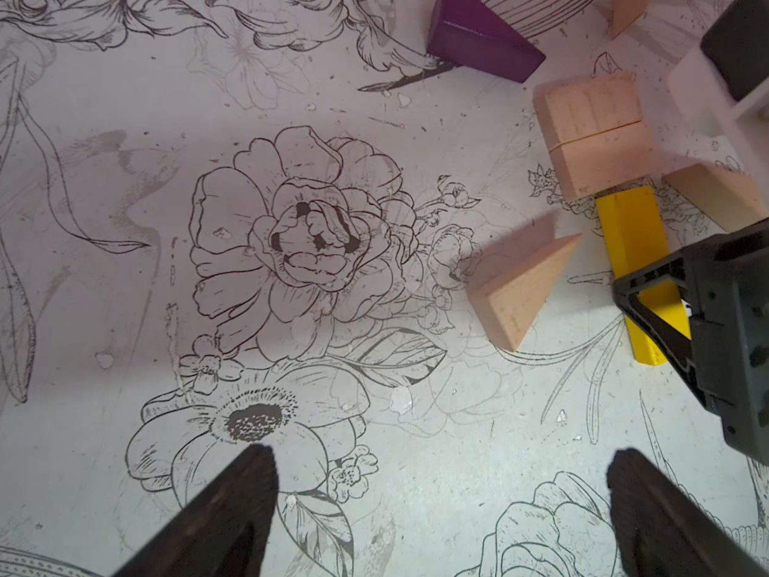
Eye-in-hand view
the purple wedge at (479, 34) offset from fingertips along pointing direction (metres): 0.17
the purple wedge at (479, 34) left or right of hand: right
the wooden wedge at (520, 287) distance (gripper tips) (metres): 0.11
